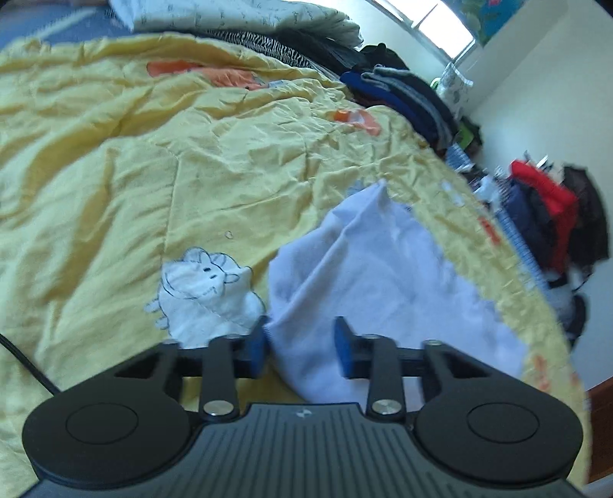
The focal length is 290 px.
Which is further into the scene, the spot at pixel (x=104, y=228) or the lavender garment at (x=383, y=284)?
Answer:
lavender garment at (x=383, y=284)
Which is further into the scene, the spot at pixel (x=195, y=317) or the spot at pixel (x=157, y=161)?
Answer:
spot at pixel (x=157, y=161)
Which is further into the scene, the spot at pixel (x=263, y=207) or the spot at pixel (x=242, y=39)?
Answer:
spot at pixel (x=242, y=39)
